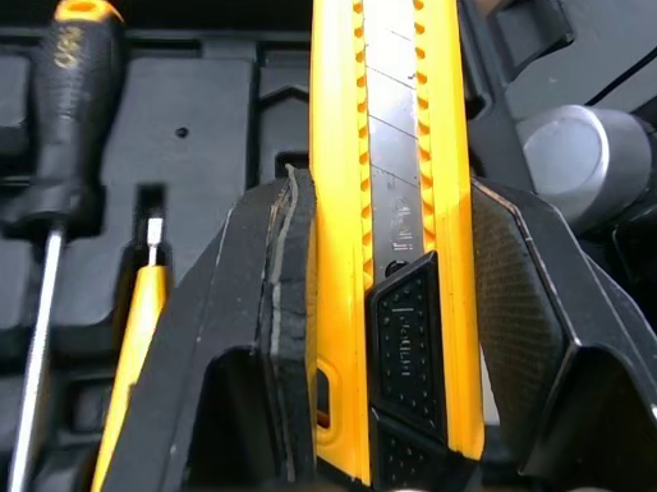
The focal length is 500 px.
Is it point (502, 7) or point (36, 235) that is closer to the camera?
point (36, 235)

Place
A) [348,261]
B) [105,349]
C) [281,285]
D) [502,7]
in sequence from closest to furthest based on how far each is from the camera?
[281,285] → [348,261] → [105,349] → [502,7]

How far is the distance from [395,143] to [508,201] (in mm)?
26

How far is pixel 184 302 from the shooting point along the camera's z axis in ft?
0.205

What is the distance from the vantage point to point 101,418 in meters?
0.130

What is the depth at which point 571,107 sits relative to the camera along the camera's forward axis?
30.7cm

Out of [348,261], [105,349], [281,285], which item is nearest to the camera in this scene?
[281,285]

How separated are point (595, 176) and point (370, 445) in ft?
0.845

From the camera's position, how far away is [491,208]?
7.9 centimetres

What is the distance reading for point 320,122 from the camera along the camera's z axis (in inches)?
3.60

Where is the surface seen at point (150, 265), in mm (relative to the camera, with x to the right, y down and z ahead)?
(-47, 5, 136)

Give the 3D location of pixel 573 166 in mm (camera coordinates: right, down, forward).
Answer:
(150, -49, 295)

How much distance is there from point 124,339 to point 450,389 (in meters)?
0.086

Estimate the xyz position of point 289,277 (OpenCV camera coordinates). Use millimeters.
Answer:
(-5, 4, 65)

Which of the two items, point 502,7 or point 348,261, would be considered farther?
point 502,7

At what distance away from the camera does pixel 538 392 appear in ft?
0.199

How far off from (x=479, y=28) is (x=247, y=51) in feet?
0.279

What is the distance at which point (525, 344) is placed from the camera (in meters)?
0.063

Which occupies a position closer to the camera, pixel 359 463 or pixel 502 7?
pixel 359 463

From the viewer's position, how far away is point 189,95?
0.160 meters

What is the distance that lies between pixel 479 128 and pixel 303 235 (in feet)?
0.348

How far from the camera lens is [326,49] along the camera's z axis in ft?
0.309
